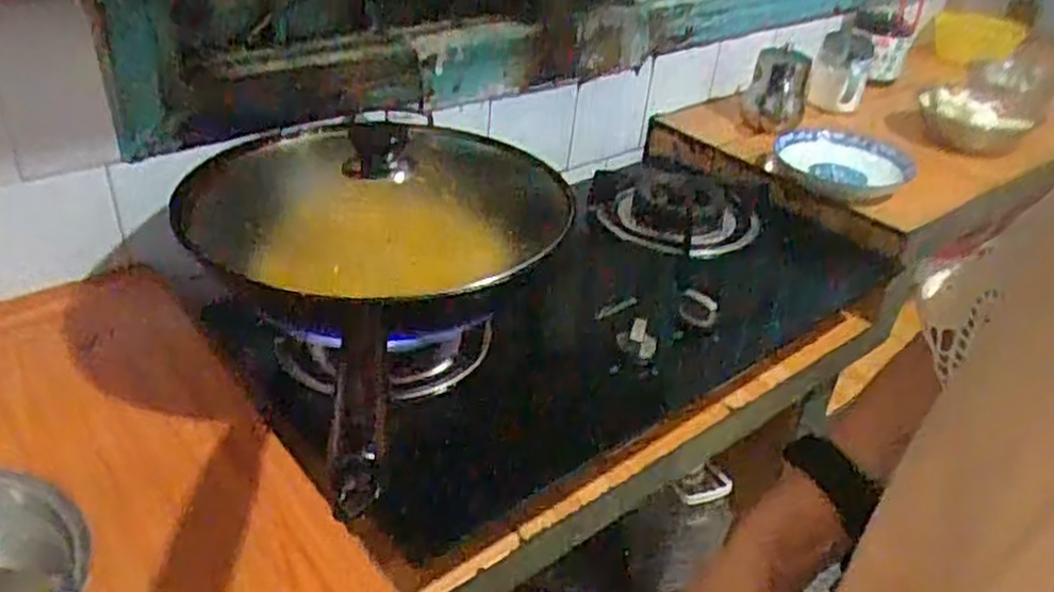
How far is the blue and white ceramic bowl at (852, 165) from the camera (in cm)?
114.5
